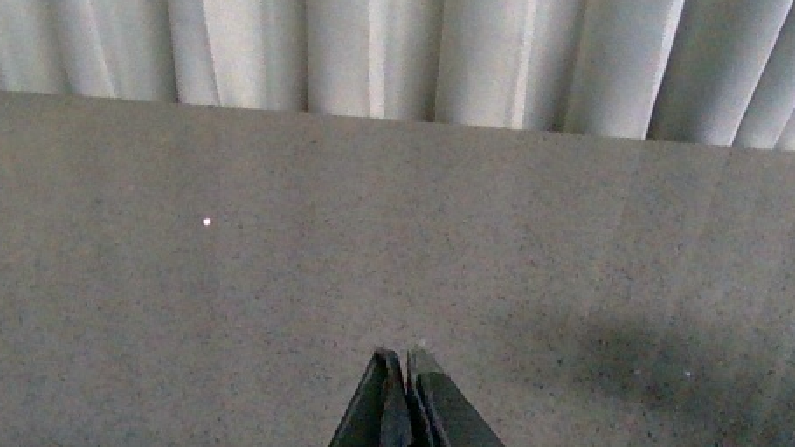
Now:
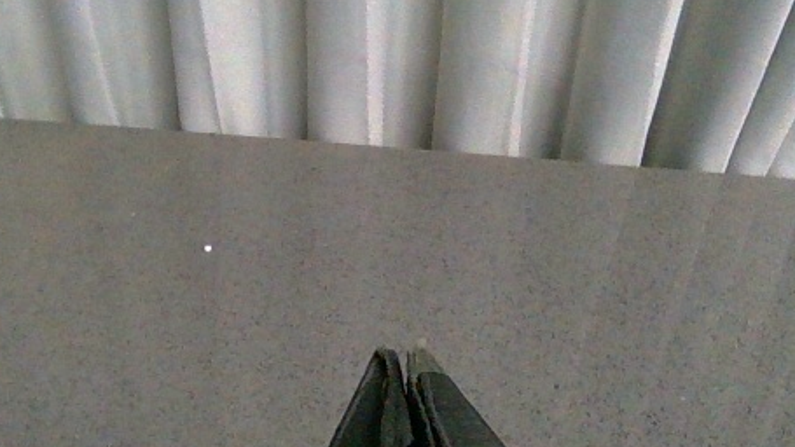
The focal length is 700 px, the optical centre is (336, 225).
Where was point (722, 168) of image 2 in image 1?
[729, 141]
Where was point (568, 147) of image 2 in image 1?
[573, 119]
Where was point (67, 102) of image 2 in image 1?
[63, 75]
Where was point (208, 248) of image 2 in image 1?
[207, 222]
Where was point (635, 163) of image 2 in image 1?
[640, 136]
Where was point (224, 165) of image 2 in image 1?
[223, 138]
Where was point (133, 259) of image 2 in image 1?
[131, 233]
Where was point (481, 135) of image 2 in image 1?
[484, 106]
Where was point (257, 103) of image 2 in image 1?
[256, 76]
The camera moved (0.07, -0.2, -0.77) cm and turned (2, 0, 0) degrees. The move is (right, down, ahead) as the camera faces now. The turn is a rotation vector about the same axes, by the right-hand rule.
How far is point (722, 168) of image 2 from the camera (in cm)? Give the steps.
Same point in image 1: (729, 141)
Lens distortion: small
With the camera's turn undone = (729, 141) rotated by (-2, 0, 0) degrees = (728, 166)
Parallax in x = 728 − 722 = 6 px, too small to triangulate
Estimated depth ≈ 66.4 cm
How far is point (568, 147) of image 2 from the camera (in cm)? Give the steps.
Same point in image 1: (573, 119)
Lens distortion: small
With the camera's turn undone = (573, 119) rotated by (-2, 0, 0) degrees = (572, 144)
Parallax in x = 572 − 568 = 4 px, too small to triangulate
Estimated depth ≈ 69.8 cm
